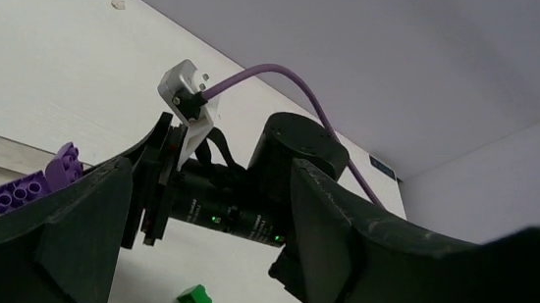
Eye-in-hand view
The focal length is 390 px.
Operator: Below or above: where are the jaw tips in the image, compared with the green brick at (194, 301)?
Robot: above
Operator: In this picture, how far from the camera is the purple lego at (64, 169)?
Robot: 345 mm
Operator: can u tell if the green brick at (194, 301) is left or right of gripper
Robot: left
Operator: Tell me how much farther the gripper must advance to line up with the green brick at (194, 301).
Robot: 42 mm
